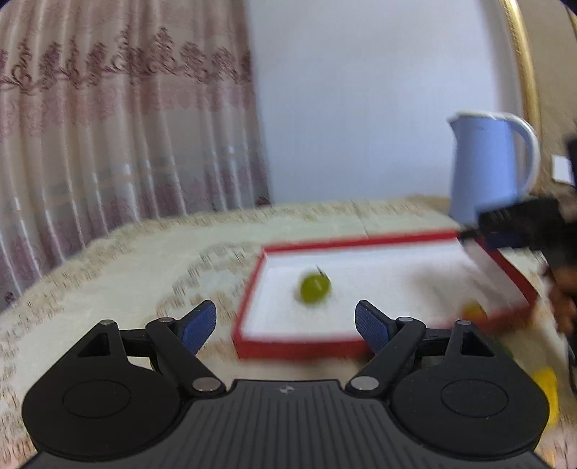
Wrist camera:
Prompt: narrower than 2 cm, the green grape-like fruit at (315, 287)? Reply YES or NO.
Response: NO.

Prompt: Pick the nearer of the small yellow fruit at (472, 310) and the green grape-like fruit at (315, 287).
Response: Checking the small yellow fruit at (472, 310) against the green grape-like fruit at (315, 287), the one with less depth is the small yellow fruit.

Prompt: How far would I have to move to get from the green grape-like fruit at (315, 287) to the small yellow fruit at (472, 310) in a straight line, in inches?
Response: The straight-line distance between the green grape-like fruit at (315, 287) and the small yellow fruit at (472, 310) is 6.7 in.

